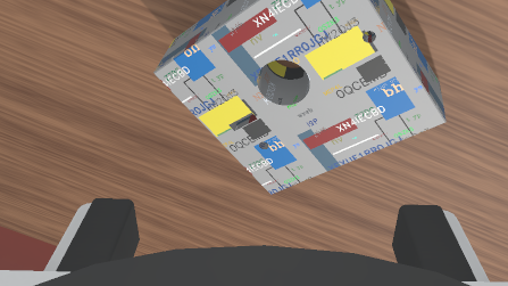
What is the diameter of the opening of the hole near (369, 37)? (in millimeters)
5
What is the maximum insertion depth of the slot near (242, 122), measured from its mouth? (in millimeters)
7
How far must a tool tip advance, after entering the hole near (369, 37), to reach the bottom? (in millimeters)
7
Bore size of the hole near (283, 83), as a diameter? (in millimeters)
24
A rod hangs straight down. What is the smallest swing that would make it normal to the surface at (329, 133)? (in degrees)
0
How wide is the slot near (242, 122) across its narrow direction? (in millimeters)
5
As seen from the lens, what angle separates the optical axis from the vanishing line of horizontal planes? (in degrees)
48
